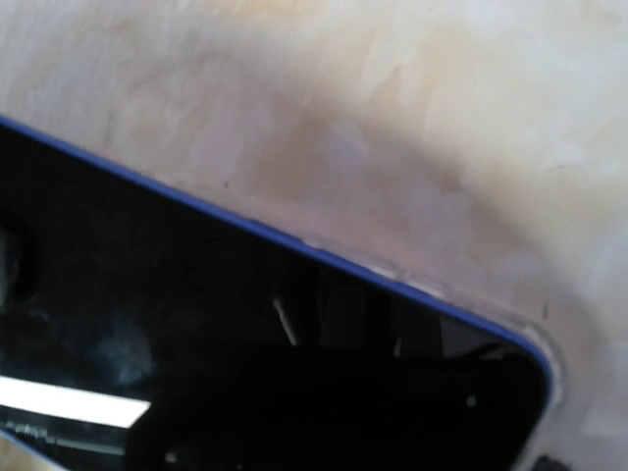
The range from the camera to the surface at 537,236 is 4.1 inches.
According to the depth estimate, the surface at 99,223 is 3.8 inches from the camera.
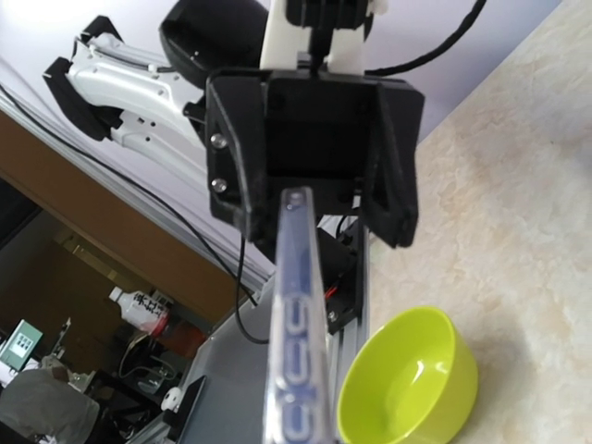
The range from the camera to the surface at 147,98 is 15.4 inches.
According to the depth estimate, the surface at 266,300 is 32.7 inches from the camera.
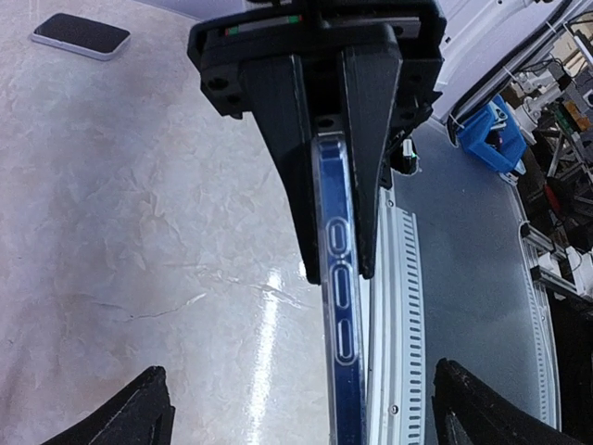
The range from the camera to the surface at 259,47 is 4.0 inches.
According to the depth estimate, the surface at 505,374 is 16.4 inches from the camera.
